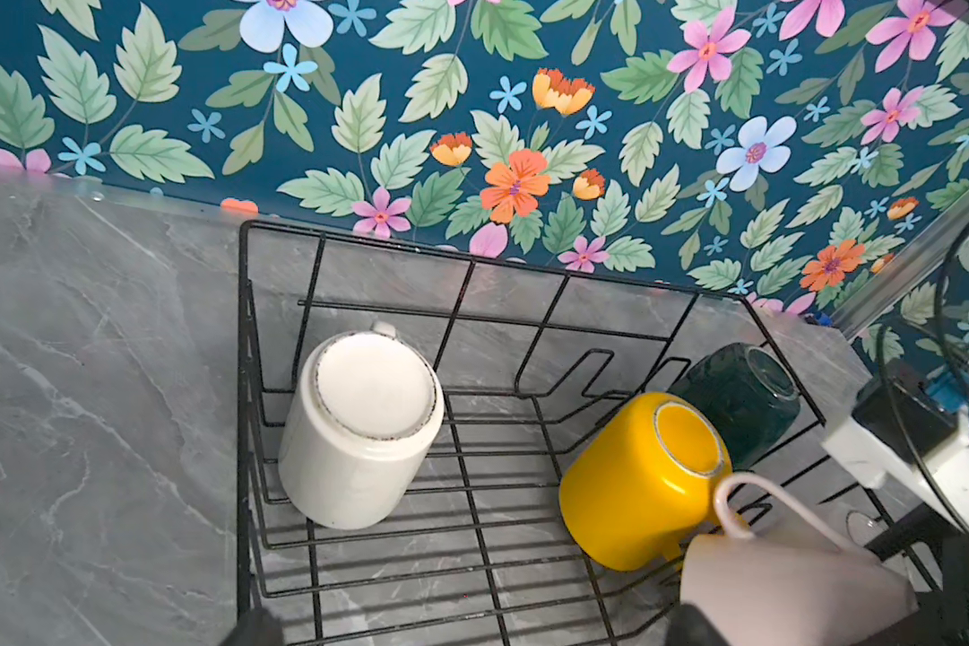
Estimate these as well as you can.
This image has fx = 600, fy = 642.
If x-coordinates increased from the right edge toward the left edge, would the yellow mug @ column 635, row 486 have a higher x-coordinate than the white mug @ column 366, row 405?
no
If the white mug @ column 366, row 405 tows the yellow mug @ column 635, row 486 behind it, which way is the pair heading in the image, left or right?
left
